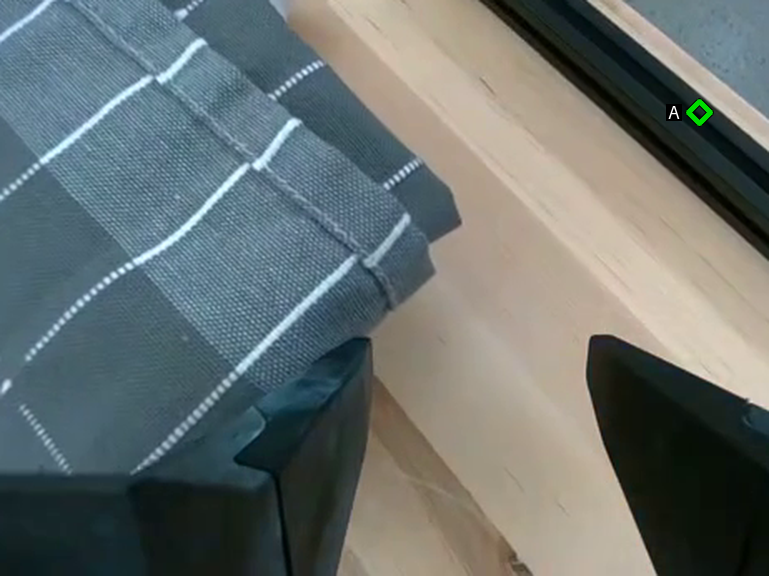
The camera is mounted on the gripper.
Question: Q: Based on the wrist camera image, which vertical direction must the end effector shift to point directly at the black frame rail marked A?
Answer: up

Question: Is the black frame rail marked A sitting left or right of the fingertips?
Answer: right

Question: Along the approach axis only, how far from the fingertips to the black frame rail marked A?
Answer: 4.5 in

